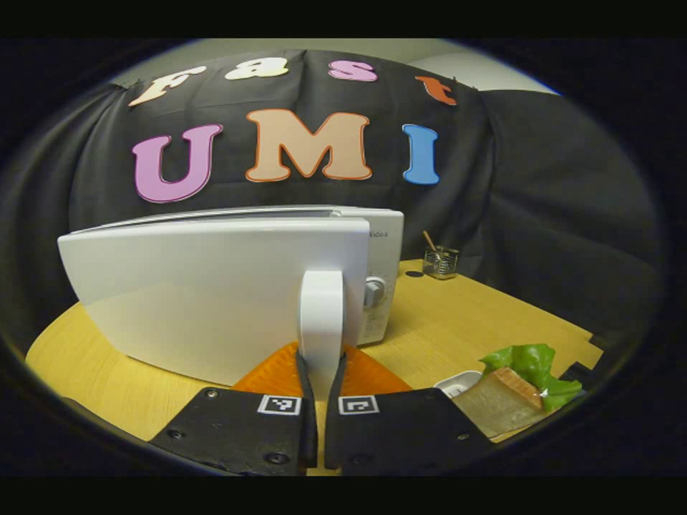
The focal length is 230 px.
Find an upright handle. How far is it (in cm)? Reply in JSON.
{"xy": [321, 315], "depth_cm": 11.6}
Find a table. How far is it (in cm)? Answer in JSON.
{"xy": [478, 322], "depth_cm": 35.9}
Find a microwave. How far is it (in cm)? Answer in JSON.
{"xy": [383, 237], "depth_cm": 24.6}
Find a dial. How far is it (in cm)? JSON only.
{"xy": [372, 292], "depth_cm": 25.8}
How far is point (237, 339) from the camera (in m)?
0.17
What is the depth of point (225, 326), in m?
0.16
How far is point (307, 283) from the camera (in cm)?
12.8
